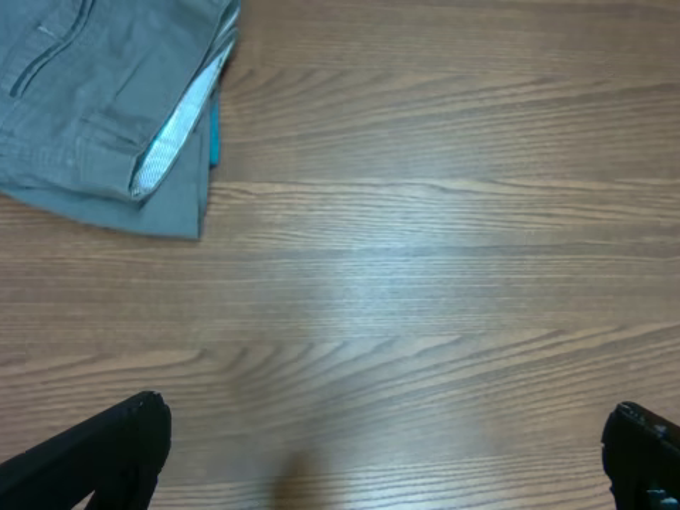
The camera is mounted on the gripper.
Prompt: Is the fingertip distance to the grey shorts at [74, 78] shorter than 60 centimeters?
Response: Yes

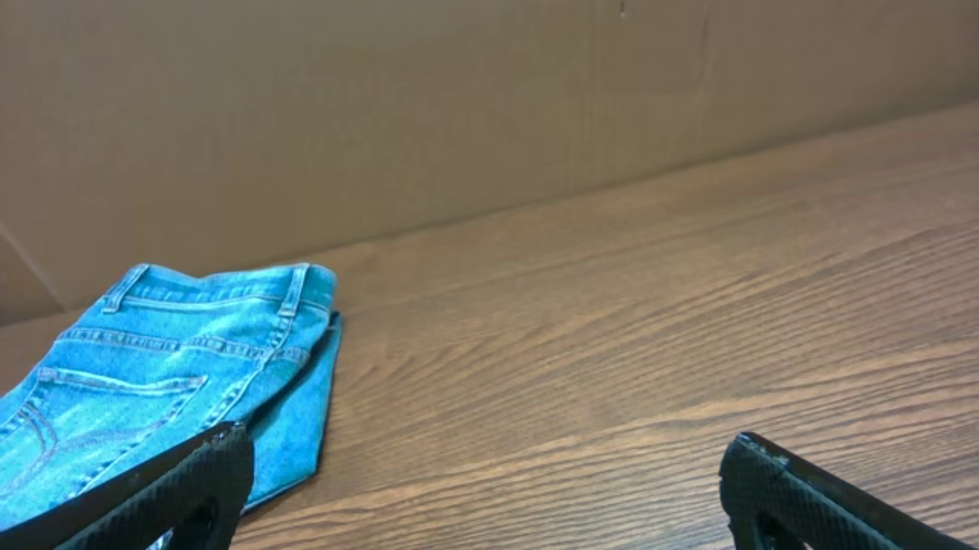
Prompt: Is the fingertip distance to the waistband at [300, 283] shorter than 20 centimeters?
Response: No

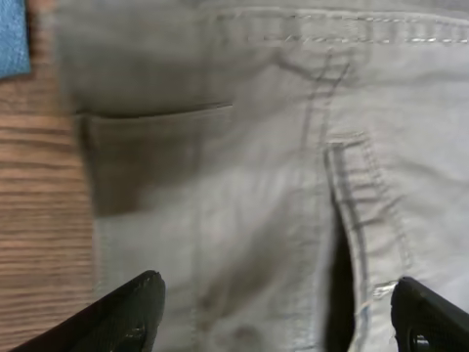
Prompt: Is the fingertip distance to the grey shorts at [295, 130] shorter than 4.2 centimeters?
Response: No

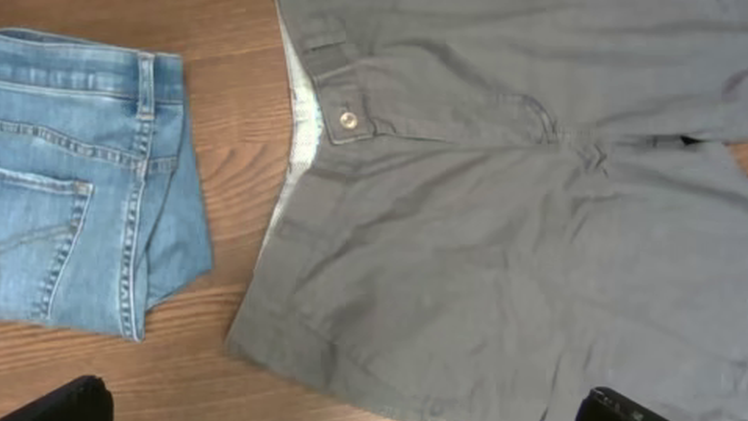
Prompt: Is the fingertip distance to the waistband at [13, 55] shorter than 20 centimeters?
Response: No

